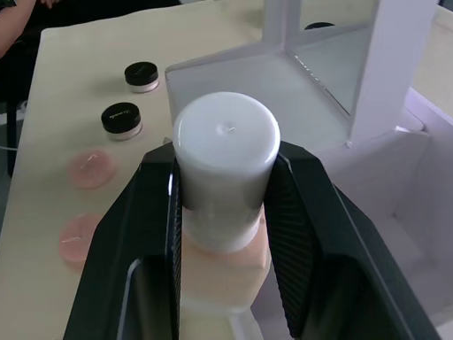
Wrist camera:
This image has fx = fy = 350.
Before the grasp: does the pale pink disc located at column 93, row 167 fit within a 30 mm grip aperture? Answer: No.
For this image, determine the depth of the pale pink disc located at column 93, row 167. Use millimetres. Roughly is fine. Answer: Approximately 423 mm.
